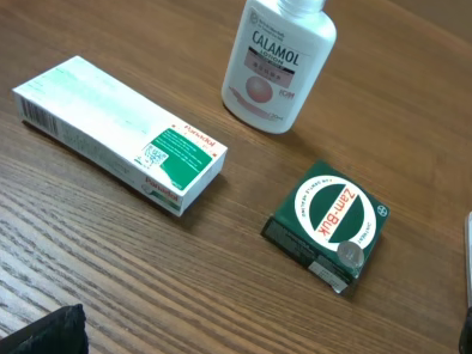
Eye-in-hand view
**Which way should the camera turn, left or right, for the white-and-green carton at <77, 103> to leave the frame before whatever is at the centre of the current view does?**
Right

**If you were aiming the camera, would you swing it left or right to put the white-and-green carton at <77, 103> dead centre?**
Left

